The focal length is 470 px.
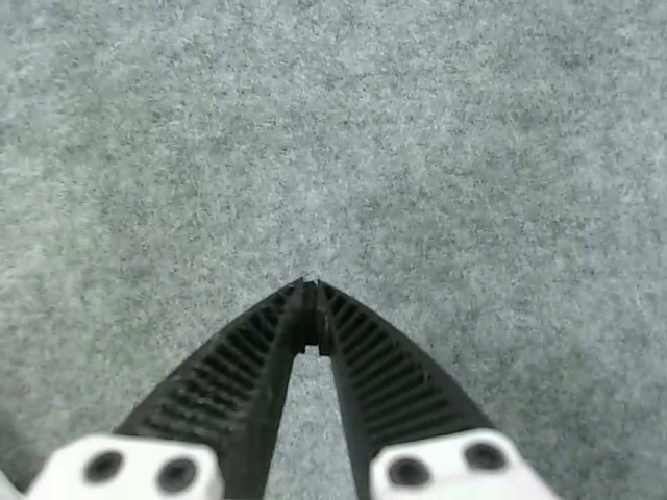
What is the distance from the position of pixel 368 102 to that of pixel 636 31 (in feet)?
0.37

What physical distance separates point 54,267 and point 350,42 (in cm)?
14.5

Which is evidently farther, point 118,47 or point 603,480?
point 118,47

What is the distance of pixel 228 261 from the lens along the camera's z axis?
0.18 metres

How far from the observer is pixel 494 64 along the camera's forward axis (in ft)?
0.62

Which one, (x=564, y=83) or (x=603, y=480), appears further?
(x=564, y=83)

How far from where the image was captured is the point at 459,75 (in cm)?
19.0

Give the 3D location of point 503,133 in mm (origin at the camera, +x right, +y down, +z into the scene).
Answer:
(69, -43, 186)

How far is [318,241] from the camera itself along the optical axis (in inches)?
7.08

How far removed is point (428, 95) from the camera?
0.620 feet

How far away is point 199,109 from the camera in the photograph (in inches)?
7.44

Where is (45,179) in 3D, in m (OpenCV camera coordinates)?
(-0.110, -0.025, 0.185)

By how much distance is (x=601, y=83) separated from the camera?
188 millimetres

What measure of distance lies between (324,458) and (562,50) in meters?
0.18

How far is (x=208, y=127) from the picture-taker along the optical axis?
188mm

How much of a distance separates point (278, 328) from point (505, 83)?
5.52 inches

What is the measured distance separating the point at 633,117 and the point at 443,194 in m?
0.08

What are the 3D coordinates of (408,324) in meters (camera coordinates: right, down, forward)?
(0.029, 0.030, 0.173)

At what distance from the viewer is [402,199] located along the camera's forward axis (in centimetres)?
18.2

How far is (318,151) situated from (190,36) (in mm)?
72
